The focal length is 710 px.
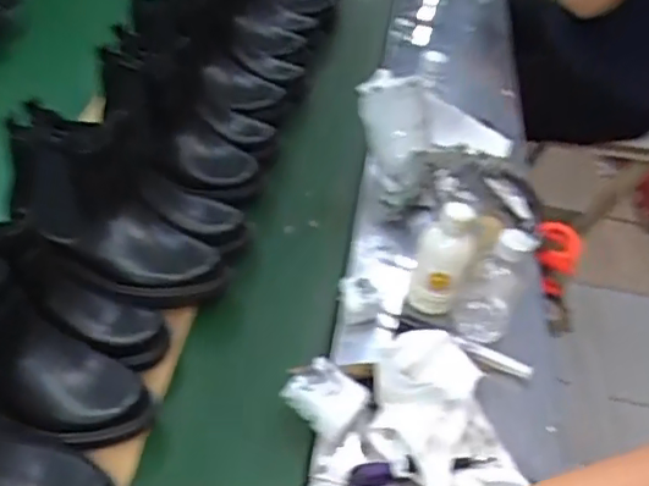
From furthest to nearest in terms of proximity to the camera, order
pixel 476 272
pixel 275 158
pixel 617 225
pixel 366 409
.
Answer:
pixel 617 225
pixel 275 158
pixel 476 272
pixel 366 409

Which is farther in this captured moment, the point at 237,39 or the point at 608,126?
the point at 608,126

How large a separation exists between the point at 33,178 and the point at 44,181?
0.01 m

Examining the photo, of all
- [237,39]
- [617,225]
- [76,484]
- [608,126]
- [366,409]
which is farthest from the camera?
[617,225]

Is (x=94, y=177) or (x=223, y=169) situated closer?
(x=94, y=177)

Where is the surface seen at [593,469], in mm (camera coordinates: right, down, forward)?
(161, 136, 431)

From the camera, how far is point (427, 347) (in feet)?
2.29

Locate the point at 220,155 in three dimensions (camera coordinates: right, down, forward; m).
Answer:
(-0.139, -0.117, 0.943)

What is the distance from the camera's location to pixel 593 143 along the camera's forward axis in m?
1.43

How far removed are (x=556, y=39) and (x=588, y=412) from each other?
96.4cm

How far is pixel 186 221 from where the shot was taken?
0.85 meters

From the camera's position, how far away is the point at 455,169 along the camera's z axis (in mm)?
898

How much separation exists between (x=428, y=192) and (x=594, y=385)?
1178 millimetres

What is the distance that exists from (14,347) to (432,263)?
42.5 centimetres

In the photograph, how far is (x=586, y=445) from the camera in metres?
1.78

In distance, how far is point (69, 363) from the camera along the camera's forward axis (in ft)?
2.15

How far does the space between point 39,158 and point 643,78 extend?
3.787ft

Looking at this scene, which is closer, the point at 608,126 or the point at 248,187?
the point at 248,187

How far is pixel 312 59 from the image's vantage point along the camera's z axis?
4.163 feet

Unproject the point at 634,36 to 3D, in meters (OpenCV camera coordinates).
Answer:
(0.584, -0.390, 1.356)

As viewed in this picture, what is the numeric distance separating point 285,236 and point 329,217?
7.0 centimetres

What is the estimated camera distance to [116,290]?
773 millimetres

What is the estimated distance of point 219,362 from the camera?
0.78 metres
